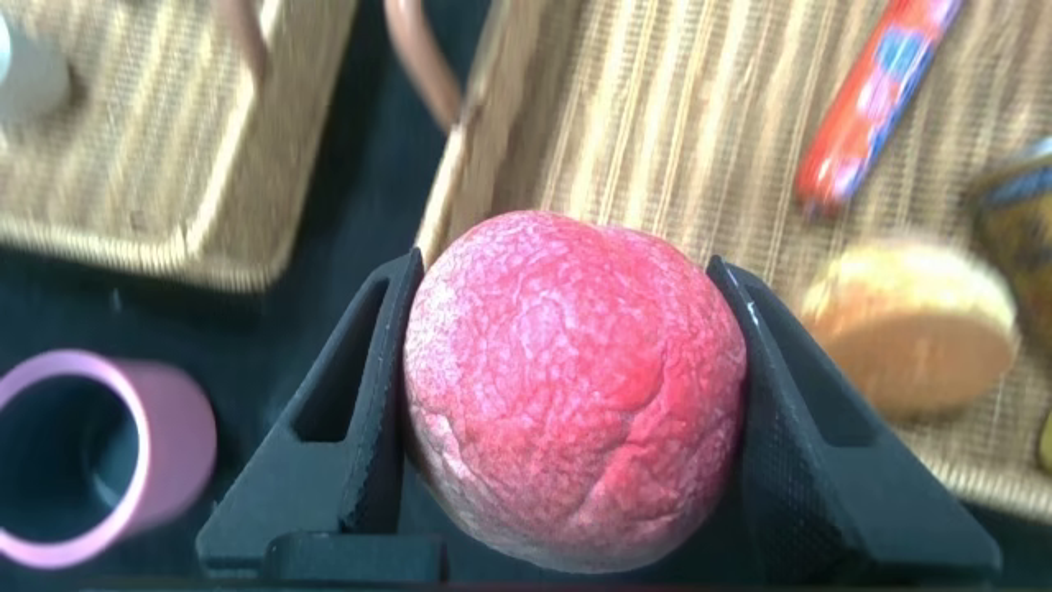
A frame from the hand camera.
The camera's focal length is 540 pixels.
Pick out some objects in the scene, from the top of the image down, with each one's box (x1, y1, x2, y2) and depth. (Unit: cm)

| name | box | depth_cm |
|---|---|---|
| wicker basket | [418, 0, 1052, 523] | 28.3 |
| wicker basket | [0, 0, 357, 291] | 32.2 |
| round bread bun | [799, 237, 1019, 419] | 19.9 |
| pink cup | [0, 350, 217, 569] | 28.8 |

